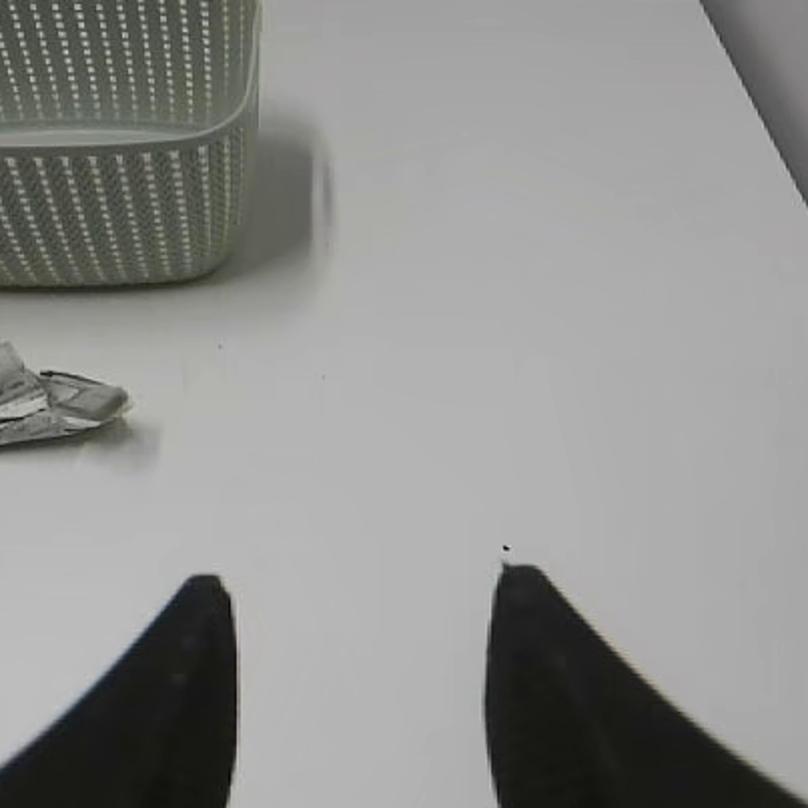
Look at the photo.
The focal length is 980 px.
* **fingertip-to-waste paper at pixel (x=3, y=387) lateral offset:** Left 144 millimeters
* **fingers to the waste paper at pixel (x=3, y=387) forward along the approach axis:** 280 millimeters
